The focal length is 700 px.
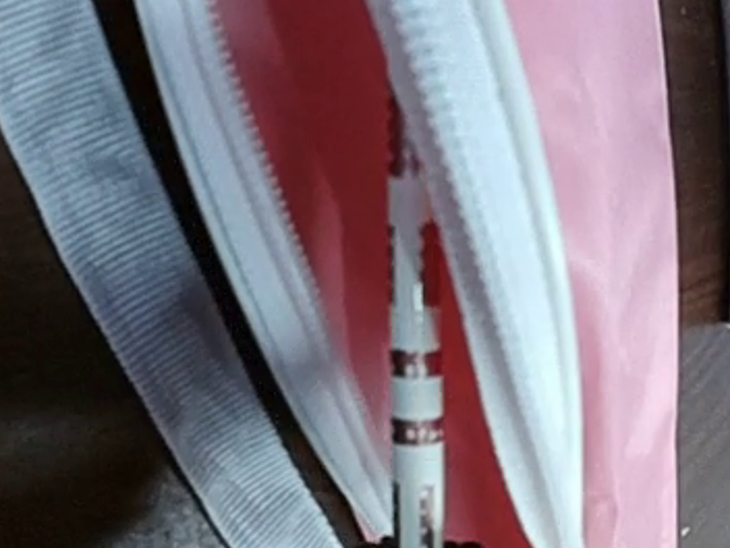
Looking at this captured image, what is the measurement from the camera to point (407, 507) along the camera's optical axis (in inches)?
3.22

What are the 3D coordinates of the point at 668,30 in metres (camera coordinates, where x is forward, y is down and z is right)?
(0.237, -0.092, 0.116)

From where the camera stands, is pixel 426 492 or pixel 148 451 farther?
pixel 148 451

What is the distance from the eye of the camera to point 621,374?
0.192 m

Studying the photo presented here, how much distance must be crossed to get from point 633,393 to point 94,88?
17.2cm

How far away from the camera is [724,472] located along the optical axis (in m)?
0.307

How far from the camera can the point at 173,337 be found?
108 mm

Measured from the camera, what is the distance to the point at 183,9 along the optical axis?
0.330 feet

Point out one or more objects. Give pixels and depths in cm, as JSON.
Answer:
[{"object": "racket", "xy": [413, 382], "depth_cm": 8.1}]

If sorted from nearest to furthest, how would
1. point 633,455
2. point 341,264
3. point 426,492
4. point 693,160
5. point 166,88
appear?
point 426,492
point 166,88
point 341,264
point 633,455
point 693,160

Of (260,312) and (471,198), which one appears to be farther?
(260,312)

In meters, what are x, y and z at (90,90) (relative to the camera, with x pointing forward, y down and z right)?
(0.095, -0.026, -0.041)

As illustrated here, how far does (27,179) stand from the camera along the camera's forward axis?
9.0 centimetres

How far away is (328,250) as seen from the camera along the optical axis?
12.1 cm

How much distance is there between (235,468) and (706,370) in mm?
233

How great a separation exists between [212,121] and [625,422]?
153 millimetres

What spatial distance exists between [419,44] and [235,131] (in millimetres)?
43

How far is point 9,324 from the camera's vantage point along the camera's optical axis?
9.0 cm
